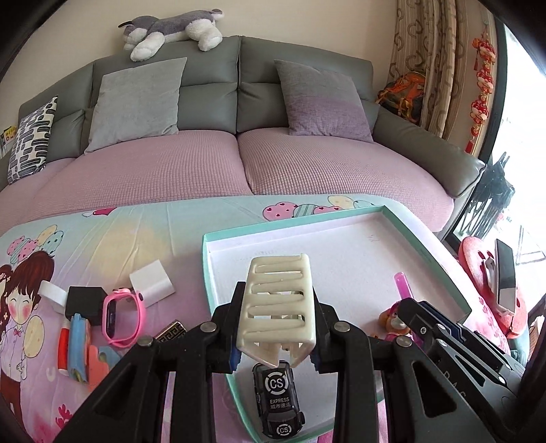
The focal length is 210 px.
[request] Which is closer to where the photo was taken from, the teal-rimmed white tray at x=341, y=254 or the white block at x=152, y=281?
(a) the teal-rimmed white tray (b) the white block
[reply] (b)
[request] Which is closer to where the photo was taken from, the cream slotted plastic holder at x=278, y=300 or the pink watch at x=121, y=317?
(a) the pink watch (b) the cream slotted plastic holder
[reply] (b)
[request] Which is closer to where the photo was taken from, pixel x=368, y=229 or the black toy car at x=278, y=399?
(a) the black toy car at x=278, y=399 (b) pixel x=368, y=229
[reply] (a)
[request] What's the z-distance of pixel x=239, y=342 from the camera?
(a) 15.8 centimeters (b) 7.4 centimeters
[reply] (b)
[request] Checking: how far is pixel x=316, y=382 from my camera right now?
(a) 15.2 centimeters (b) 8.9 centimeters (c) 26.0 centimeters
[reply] (a)
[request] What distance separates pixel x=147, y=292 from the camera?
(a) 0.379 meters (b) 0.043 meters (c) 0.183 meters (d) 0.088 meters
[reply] (c)
